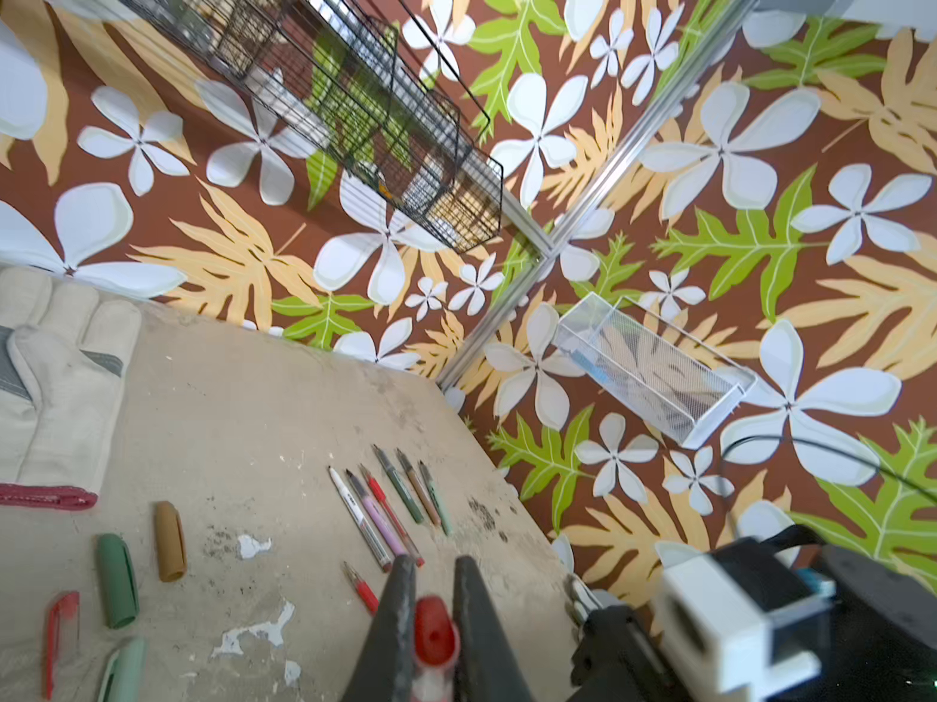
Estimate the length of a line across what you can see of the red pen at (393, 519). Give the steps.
Real size ≈ 13.4 cm
Edge pixels: (361, 464), (421, 565)
Size in pixels = √((421 - 361)² + (565 - 464)²) = 117 px
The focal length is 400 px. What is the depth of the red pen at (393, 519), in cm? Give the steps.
Depth = focal length · real size / size in pixels = 400 · 13.4 / 117 = 45.8 cm
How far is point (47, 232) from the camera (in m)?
0.437
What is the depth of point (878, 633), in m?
0.172
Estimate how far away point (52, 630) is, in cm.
22.7
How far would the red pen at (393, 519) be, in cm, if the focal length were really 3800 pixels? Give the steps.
Depth = focal length · real size / size in pixels = 3800 · 13.4 / 117 = 435.2 cm
